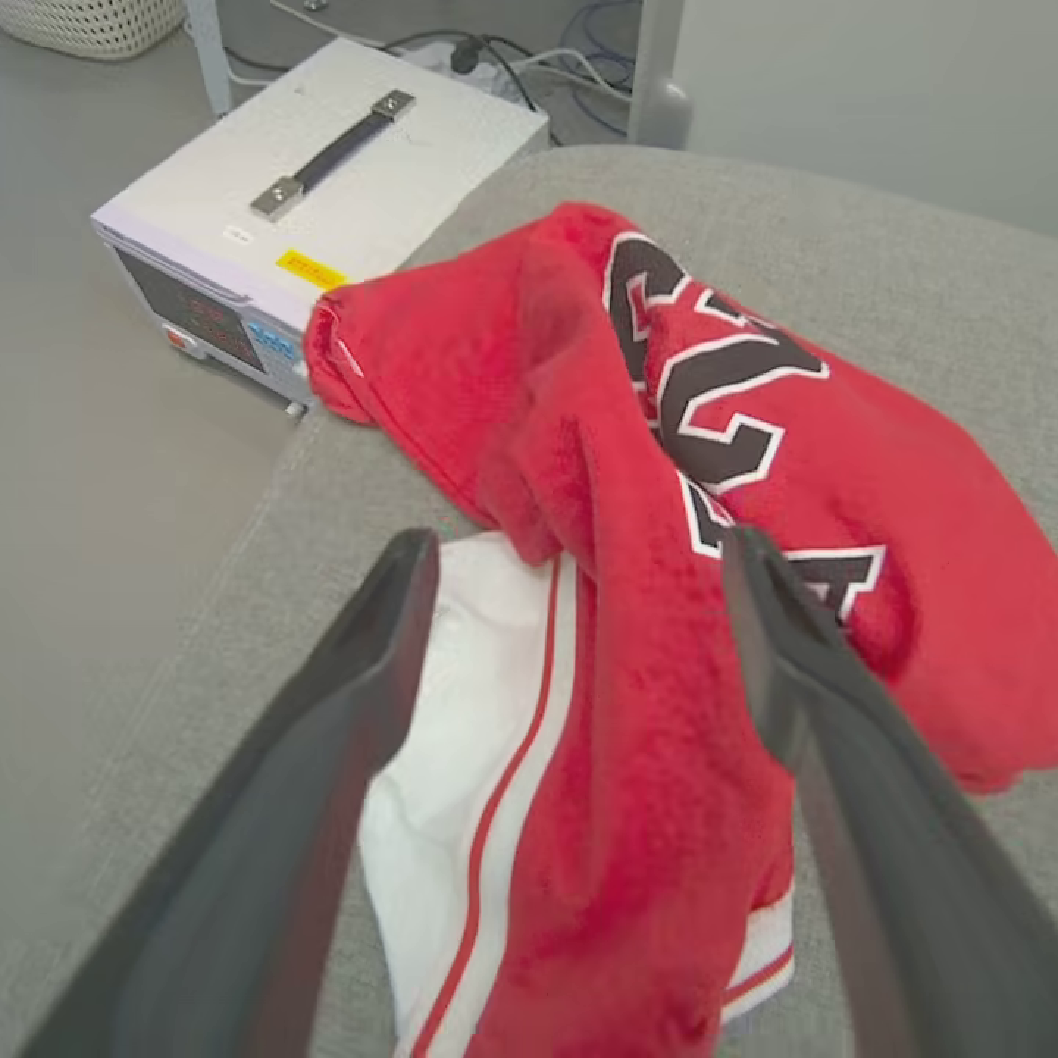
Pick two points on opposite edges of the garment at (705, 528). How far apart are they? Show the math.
True span ~ 20.5 cm
Opposite edges: (676, 262), (759, 998)
Span in the image = sqrt((759 - 676)**2 + (998 - 262)**2) = 741 px
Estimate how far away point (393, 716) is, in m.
0.08
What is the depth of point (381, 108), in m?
0.67
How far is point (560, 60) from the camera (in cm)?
98.0
